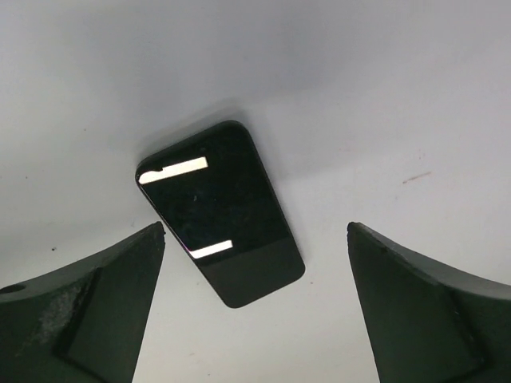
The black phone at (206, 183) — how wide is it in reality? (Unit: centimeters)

It's about 6.9 centimeters across.

